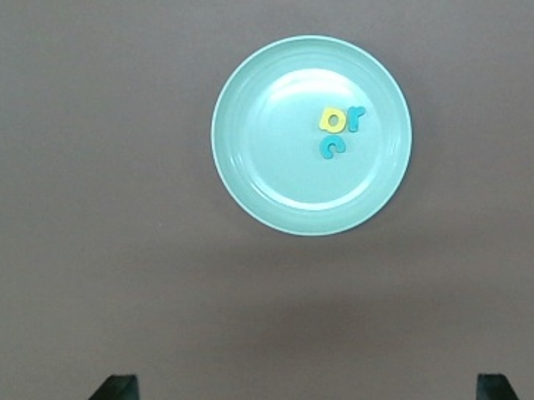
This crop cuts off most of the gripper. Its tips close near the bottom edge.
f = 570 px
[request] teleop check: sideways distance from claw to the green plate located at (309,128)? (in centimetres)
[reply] Left by 2.7 centimeters.
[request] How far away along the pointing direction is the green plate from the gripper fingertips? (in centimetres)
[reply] 42.7 centimeters.
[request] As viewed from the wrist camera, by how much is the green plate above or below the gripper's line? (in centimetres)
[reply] Up by 6.8 centimeters.
